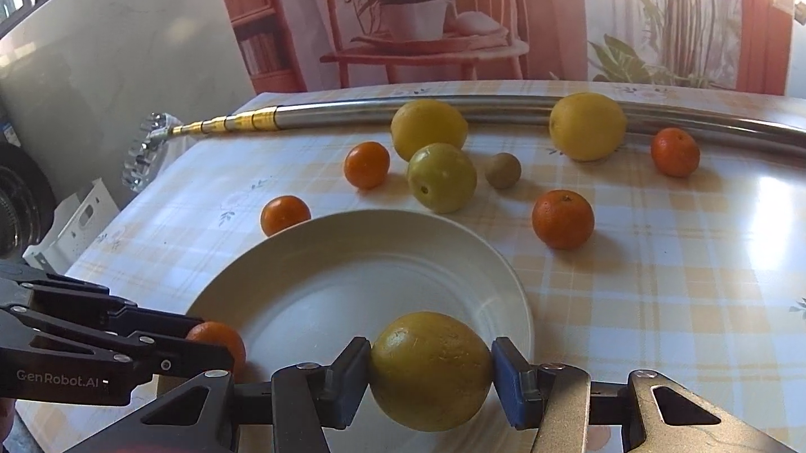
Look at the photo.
**Question:** In an upside-down mirrored copy of this picture, flipped only top to bottom, which half holds the lemon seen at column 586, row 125: left or right?
**Answer:** Right

**Question:** Suppose a fan blew on the lemon from the side that faces the centre of the picture. Which way would it get pushed, right or left?
**Answer:** Right

**Question:** If you cut the photo in half but wanted to keep the tangerine seen at column 561, row 214, which half would you throw away, left or right?
**Answer:** Left

